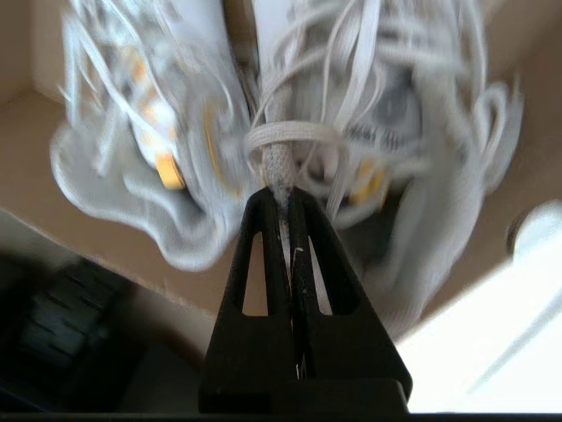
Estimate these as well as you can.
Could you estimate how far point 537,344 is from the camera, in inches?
I'd say 14.4in.
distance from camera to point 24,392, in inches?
Point 24,392 sits about 11.6in away.
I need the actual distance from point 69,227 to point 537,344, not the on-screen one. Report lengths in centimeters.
That's roughly 41.3cm.
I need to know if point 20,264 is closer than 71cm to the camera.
yes
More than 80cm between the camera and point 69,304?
no
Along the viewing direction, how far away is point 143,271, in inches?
It's about 9.4in away.
